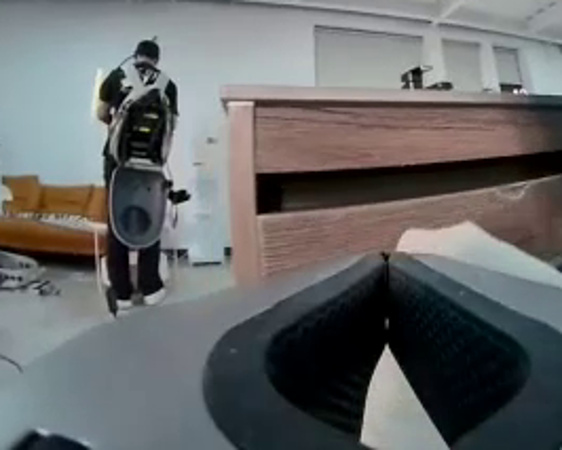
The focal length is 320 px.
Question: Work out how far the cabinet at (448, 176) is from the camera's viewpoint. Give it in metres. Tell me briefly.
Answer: About 0.27 m from the camera.

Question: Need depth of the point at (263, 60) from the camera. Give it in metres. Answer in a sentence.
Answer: It's roughly 3.26 m from the lens.

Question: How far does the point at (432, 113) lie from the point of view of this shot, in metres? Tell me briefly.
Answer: About 0.25 m from the camera.

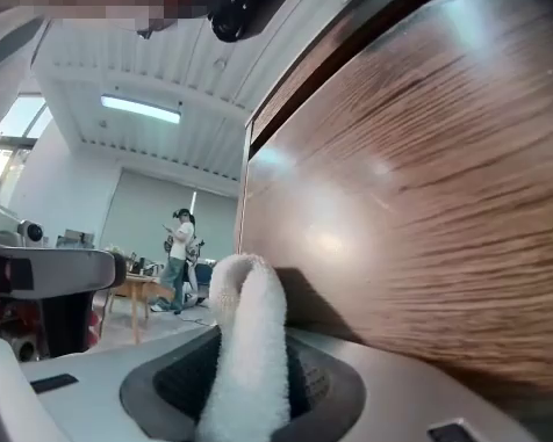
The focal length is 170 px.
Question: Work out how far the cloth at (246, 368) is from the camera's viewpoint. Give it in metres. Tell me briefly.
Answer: About 0.07 m from the camera.

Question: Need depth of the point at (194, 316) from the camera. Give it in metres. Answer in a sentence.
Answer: It's roughly 1.96 m from the lens.

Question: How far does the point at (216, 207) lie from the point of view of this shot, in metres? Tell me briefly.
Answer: About 4.22 m from the camera.

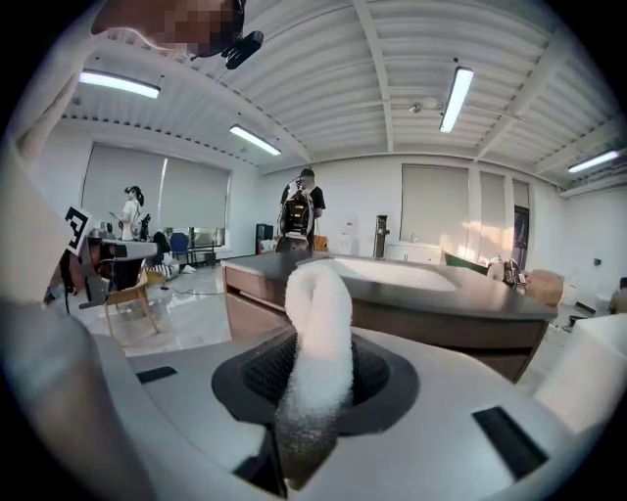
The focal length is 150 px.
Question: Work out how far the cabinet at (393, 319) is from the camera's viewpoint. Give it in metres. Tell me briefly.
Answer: About 0.21 m from the camera.

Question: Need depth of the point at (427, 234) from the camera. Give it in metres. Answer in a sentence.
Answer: It's roughly 2.76 m from the lens.

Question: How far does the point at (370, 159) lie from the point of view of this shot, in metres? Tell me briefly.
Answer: About 3.03 m from the camera.

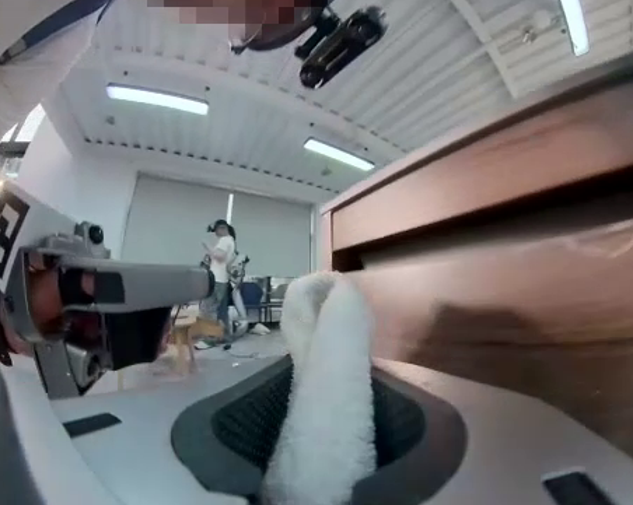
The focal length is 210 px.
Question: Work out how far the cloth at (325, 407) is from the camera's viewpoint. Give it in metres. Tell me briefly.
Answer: About 0.08 m from the camera.

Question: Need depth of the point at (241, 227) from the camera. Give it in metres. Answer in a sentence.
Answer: It's roughly 4.04 m from the lens.

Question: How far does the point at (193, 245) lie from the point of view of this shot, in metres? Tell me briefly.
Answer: About 3.59 m from the camera.

